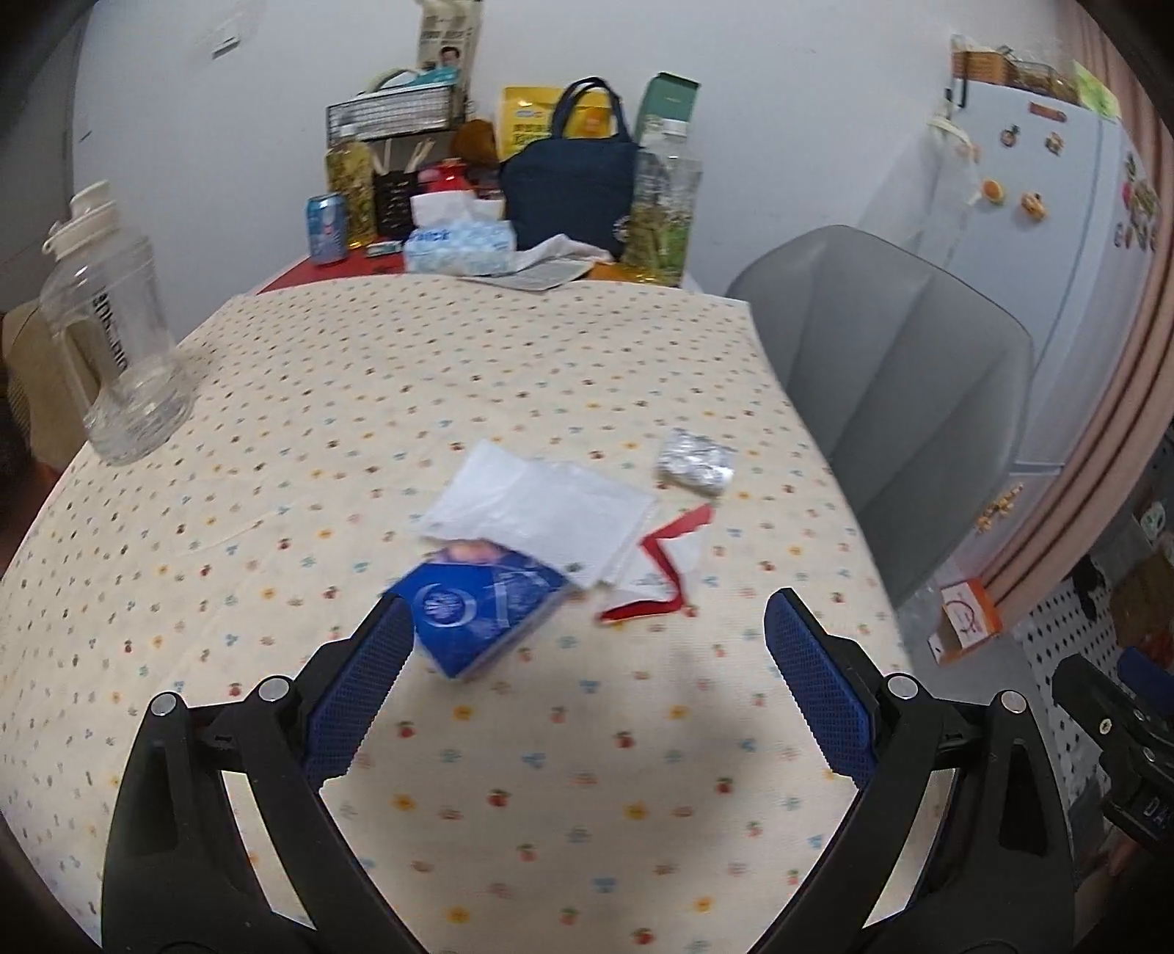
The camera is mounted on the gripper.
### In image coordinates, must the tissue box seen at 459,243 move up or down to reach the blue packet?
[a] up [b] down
[b]

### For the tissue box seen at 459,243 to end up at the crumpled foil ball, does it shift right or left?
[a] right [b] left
[a]

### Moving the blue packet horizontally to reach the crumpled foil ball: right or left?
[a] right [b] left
[a]

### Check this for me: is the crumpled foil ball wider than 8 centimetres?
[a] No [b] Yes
[a]

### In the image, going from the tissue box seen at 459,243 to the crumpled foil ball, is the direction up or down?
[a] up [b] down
[b]

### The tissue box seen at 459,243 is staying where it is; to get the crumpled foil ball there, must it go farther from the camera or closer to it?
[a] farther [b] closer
[a]

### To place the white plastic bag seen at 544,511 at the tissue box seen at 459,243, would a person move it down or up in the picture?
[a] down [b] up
[b]

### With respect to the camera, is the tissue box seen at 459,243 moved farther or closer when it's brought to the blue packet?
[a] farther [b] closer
[b]

